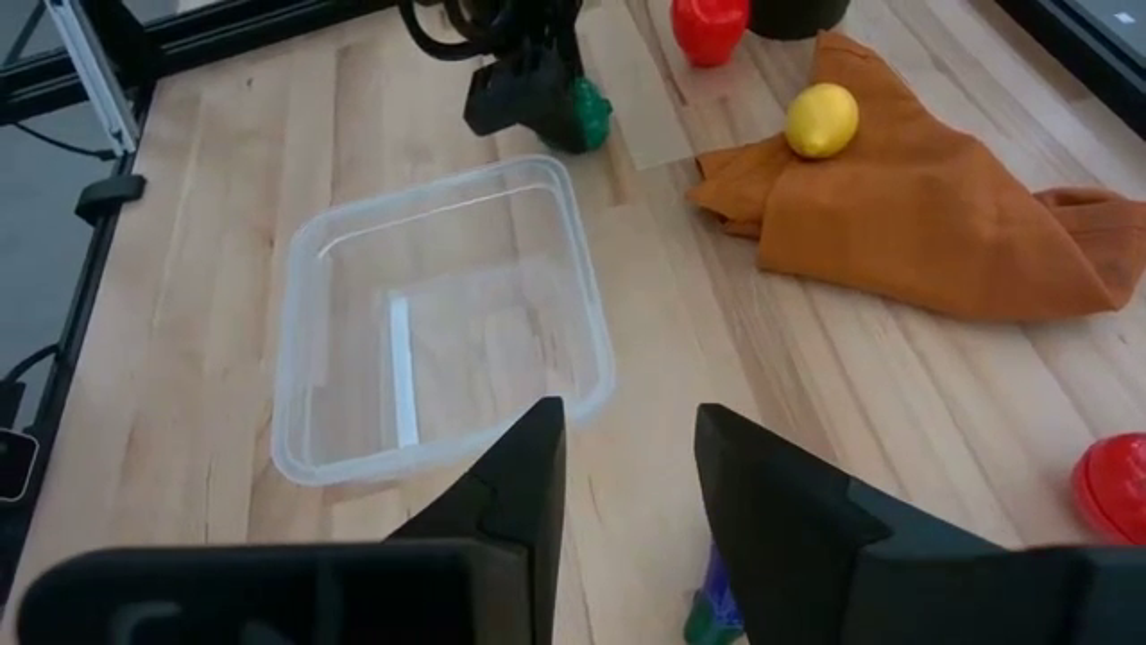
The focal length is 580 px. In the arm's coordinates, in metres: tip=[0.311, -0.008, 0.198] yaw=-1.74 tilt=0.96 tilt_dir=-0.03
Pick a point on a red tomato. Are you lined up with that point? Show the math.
Red tomato: pixel (1107, 481)
Spot straight below the gripper: (676, 599)
Error right in the image: about 0.181 m
Error up in the image: about 0.035 m
Image right, in the arm's axes = (cos(yaw), sin(yaw)) = (cos(-1.74), sin(-1.74)) = (-0.168, -0.986)
Image up, in the arm's axes = (-sin(yaw), cos(yaw)) = (0.986, -0.168)
Move = error right * image right + error up * image up = 0.181 * (-0.168, -0.986) + 0.035 * (0.986, -0.168) = (0.004, -0.184) m
Target = tip + move = (0.311, -0.008) + (0.004, -0.184) = (0.315, -0.192) m
Length of the move = sqrt(0.004^2 + (-0.184)^2) = 0.184 m
Lined up (within 0.02 m)? 0.184 >= 0.02, so no
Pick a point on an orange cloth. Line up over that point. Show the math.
Orange cloth: pixel (905, 221)
Spot straight below the gripper: (676, 599)
Error right in the image: about 0.141 m
Error up in the image: about 0.177 m
Image right, in the arm's axes = (cos(yaw), sin(yaw)) = (cos(-1.74), sin(-1.74)) = (-0.168, -0.986)
Image up, in the arm's axes = (-sin(yaw), cos(yaw)) = (0.986, -0.168)
Move = error right * image right + error up * image up = 0.141 * (-0.168, -0.986) + 0.177 * (0.986, -0.168) = (0.151, -0.169) m
Target = tip + move = (0.311, -0.008) + (0.151, -0.169) = (0.462, -0.177) m
Length of the move = sqrt(0.151^2 + (-0.169)^2) = 0.227 m
Lined up before the move (within 0.02 m)? 0.227 >= 0.02, so no
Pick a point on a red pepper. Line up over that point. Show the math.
Red pepper: pixel (706, 33)
Spot straight below the gripper: (676, 599)
Error right in the image: about 0.059 m
Error up in the image: about 0.366 m
Image right, in the arm's axes = (cos(yaw), sin(yaw)) = (cos(-1.74), sin(-1.74)) = (-0.168, -0.986)
Image up, in the arm's axes = (-sin(yaw), cos(yaw)) = (0.986, -0.168)
Move = error right * image right + error up * image up = 0.059 * (-0.168, -0.986) + 0.366 * (0.986, -0.168) = (0.351, -0.120) m
Target = tip + move = (0.311, -0.008) + (0.351, -0.120) = (0.662, -0.128) m
Length of the move = sqrt(0.351^2 + (-0.120)^2) = 0.371 m
Lined up before the move (within 0.02 m)? 0.371 >= 0.02, so no
